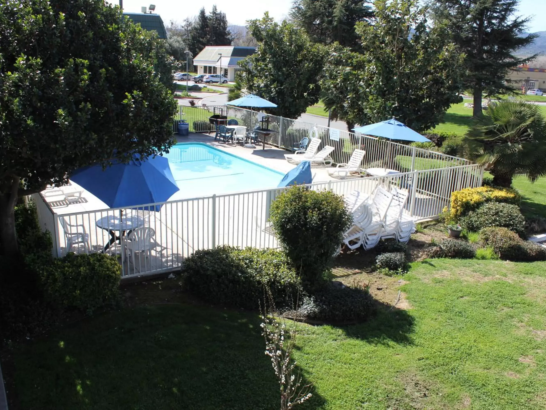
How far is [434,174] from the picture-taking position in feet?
39.1

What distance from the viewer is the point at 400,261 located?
866 cm

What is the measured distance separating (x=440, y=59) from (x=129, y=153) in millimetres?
12260

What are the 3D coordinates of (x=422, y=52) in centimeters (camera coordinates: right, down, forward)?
(473, -485, 1512)

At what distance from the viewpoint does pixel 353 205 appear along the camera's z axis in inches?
376

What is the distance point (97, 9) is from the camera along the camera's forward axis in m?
6.01

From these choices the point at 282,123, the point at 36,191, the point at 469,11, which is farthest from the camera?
the point at 469,11

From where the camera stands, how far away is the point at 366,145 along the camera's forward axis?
1572 cm

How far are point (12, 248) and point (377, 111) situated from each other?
38.7 ft

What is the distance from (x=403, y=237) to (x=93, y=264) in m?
6.18

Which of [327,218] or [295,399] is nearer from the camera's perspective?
[295,399]

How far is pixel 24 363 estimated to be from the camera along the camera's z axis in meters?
5.40

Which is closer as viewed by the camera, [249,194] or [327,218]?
[327,218]

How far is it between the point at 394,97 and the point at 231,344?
457 inches

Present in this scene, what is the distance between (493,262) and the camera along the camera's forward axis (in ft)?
30.1

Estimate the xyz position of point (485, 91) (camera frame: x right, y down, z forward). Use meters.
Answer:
(14.79, -7.85, 33.17)

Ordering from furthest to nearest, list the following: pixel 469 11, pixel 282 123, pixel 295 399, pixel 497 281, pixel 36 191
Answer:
pixel 469 11
pixel 282 123
pixel 497 281
pixel 36 191
pixel 295 399

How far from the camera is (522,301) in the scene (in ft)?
24.5

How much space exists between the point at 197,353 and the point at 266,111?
18.0m

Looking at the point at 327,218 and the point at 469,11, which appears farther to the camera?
the point at 469,11

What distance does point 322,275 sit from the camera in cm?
747

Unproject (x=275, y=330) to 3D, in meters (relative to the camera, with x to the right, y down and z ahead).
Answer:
(0.03, 1.47, 5.56)

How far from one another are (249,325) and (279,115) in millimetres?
16387
